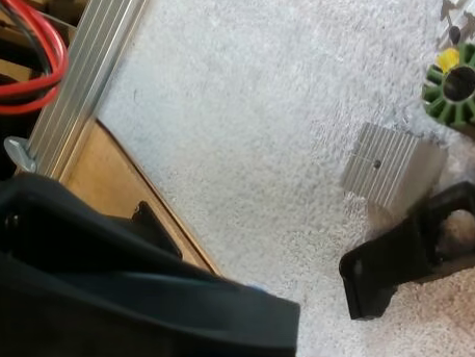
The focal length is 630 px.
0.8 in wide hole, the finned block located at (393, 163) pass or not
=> no
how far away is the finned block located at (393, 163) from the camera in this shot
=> Roughly 0.337 m from the viewpoint.
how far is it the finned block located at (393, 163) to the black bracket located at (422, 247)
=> I'd say 0.046 m.
